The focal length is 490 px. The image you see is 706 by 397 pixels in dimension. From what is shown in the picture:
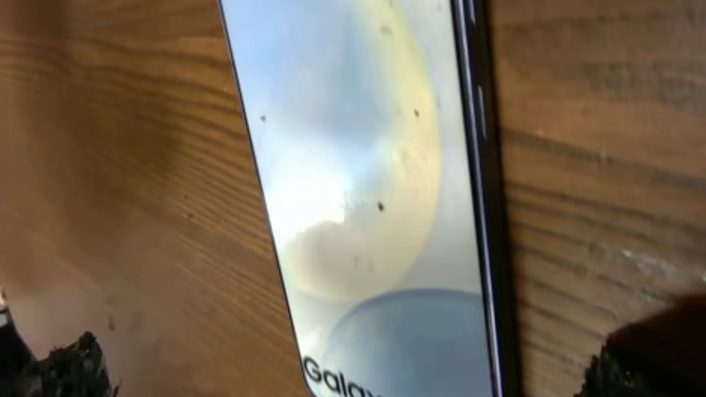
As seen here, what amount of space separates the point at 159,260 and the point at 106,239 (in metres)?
0.066

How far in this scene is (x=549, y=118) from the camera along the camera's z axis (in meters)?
0.088

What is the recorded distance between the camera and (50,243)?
15.13 inches

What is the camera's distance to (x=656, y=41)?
0.240ft

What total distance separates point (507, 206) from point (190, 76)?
0.118 m

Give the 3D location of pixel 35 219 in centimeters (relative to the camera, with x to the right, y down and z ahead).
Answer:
(-25.4, 1.7, 39.4)

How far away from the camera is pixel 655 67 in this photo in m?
0.074

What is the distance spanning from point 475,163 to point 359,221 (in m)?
0.036

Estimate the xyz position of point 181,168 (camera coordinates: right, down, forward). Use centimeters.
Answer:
(-6.7, -1.2, 19.3)

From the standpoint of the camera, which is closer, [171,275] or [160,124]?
[160,124]

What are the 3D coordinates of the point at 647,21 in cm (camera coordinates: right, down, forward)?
(4.5, -2.7, 7.3)

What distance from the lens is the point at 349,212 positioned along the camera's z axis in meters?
0.121

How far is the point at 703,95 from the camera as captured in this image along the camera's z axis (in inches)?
2.81

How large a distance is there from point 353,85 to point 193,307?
0.161 meters

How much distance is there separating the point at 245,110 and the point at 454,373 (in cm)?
8.8

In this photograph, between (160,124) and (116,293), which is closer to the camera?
(160,124)

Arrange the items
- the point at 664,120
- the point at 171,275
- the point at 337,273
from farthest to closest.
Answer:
the point at 171,275 > the point at 337,273 > the point at 664,120

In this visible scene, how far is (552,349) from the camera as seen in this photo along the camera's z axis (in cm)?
10.4

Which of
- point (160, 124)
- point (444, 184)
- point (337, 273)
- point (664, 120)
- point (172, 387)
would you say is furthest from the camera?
point (172, 387)

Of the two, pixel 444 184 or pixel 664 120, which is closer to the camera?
pixel 664 120

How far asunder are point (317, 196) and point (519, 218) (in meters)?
0.052

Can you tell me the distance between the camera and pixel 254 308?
0.620 feet

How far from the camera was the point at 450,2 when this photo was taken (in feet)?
0.282
